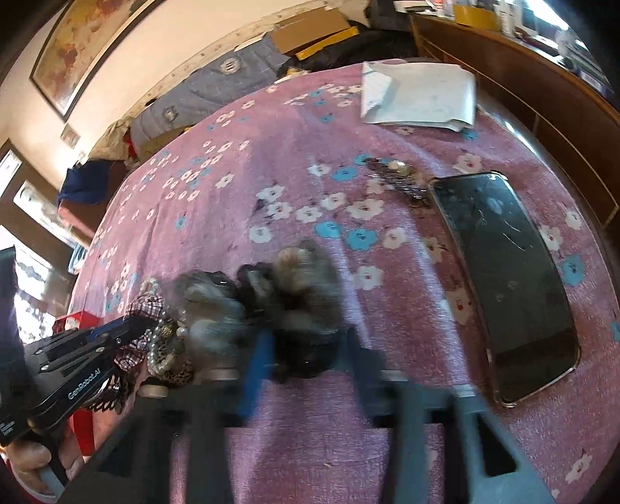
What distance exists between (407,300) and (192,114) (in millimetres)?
1674

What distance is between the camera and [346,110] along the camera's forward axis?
250mm

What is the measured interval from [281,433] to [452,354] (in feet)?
0.364

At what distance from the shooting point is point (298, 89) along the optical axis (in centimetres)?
33.2

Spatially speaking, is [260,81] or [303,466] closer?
[303,466]

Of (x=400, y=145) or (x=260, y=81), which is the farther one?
(x=260, y=81)

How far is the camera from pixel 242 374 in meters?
0.076

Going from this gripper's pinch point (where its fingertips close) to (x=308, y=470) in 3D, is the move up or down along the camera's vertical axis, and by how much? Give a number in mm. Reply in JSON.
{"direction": "down", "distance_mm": 84}

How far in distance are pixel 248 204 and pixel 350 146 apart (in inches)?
4.64

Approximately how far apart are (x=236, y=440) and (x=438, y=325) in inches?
5.87

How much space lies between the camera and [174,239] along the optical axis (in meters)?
0.254

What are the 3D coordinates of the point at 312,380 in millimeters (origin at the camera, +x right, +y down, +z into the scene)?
(4, 67, 131)

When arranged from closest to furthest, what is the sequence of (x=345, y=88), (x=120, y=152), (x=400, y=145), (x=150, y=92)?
(x=400, y=145)
(x=345, y=88)
(x=150, y=92)
(x=120, y=152)

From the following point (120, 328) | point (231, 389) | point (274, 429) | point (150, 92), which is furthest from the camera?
point (150, 92)

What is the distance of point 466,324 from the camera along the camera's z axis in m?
0.110

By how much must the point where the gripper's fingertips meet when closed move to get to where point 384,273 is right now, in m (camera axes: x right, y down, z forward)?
(0.048, -0.033, 0.015)

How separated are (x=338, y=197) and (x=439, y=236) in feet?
0.283

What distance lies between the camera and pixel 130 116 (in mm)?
1331

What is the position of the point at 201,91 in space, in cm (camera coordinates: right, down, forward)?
(-65.6, -110.6, 108.4)

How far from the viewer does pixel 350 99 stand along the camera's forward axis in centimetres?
26.2

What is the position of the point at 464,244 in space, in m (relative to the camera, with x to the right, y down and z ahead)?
(0.098, -0.015, 0.125)

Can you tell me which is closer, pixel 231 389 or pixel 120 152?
pixel 231 389

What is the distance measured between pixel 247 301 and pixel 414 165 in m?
0.167

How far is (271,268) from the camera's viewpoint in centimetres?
13.4

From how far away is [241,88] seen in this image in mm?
1065

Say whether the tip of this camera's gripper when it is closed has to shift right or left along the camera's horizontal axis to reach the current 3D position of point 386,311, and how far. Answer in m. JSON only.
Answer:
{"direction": "right", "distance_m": 0.047}

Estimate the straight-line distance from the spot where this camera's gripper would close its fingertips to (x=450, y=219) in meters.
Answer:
0.117
